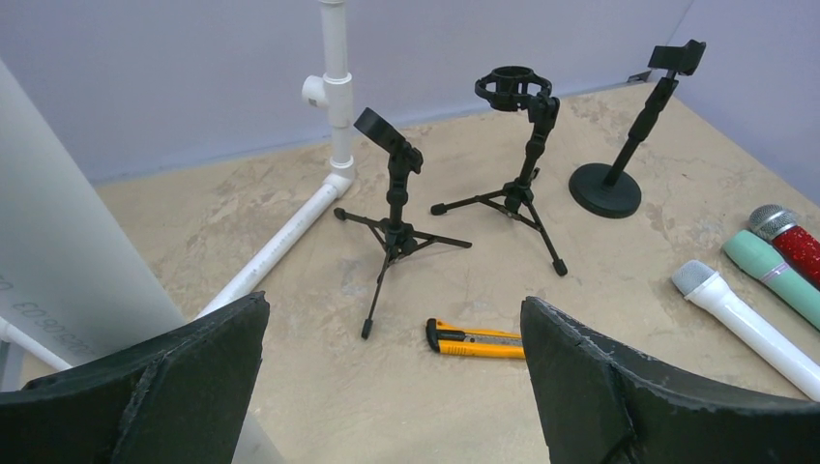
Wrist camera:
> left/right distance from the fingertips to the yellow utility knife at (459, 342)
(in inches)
Right by 2.2in
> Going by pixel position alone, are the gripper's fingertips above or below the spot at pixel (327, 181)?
Below
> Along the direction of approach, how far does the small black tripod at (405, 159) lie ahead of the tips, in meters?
About 0.231m
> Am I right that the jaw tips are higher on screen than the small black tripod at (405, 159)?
No
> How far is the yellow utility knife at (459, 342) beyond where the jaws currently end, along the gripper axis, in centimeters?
About 13.8cm
